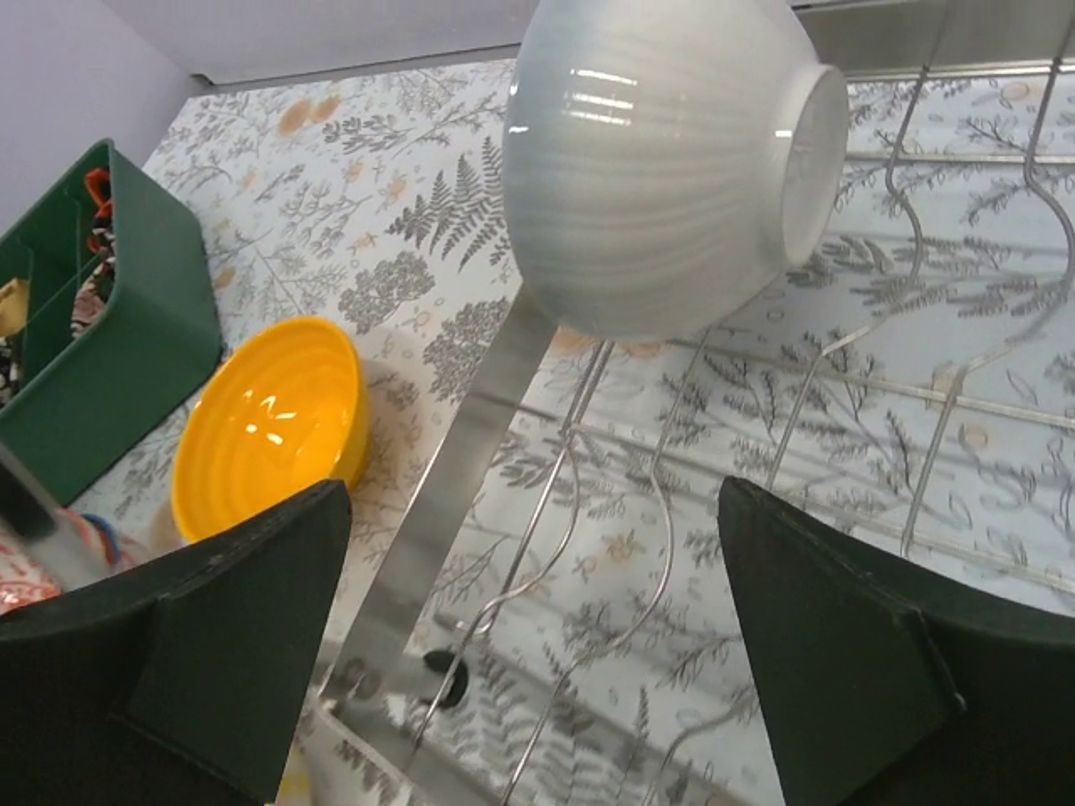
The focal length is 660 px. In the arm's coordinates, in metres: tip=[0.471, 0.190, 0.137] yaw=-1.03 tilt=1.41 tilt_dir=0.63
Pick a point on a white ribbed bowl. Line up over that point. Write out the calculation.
White ribbed bowl: at (655, 160)
Going straight down, the gripper lands at: (687, 605)
Gap right in the image ≈ 0.040 m (measured parallel to the ground, though from here the point appears left of the landing spot)
Gap up in the image ≈ 0.075 m
Image right, in the arm's axes = (cos(yaw), sin(yaw)) = (cos(-1.03), sin(-1.03)) = (0.515, -0.857)
Image up, in the arm's axes = (-sin(yaw), cos(yaw)) = (0.857, 0.515)
Move = gap right * image right + gap up * image up = 0.040 * (0.515, -0.857) + 0.075 * (0.857, 0.515) = (0.085, 0.004) m
Target = tip + move = (0.471, 0.190) + (0.085, 0.004) = (0.556, 0.194) m
Distance to move = sqrt(0.085^2 + 0.004^2) = 0.085 m
Lined up to begin with (within 0.02 m)? 0.085 >= 0.02, so no
